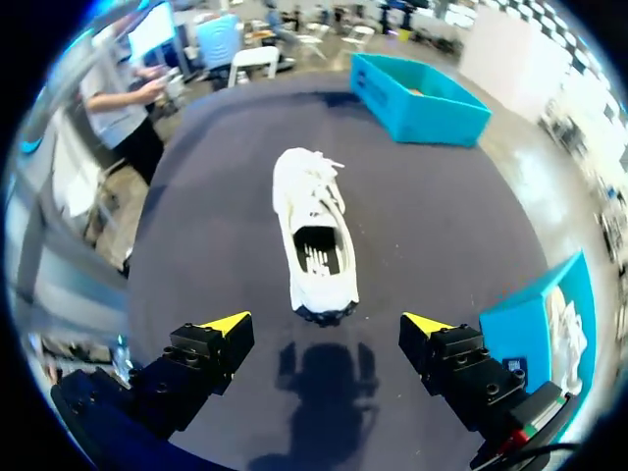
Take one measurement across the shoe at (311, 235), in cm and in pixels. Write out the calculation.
True size ~ 7.4 cm
Opposite edges: (282, 240), (347, 231)
Apparent size = sqrt((347 - 282)**2 + (240 - 231)**2) = 66 px
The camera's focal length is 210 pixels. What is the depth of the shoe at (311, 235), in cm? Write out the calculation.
Distance = focal length * true size / apparent size = 210 * 7.4 / 66 = 23.5 cm
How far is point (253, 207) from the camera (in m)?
0.349
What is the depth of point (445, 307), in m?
0.275
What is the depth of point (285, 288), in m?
0.288
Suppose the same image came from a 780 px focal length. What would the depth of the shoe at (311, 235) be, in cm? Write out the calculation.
Distance = focal length * true size / apparent size = 780 * 7.4 / 66 = 87.5 cm
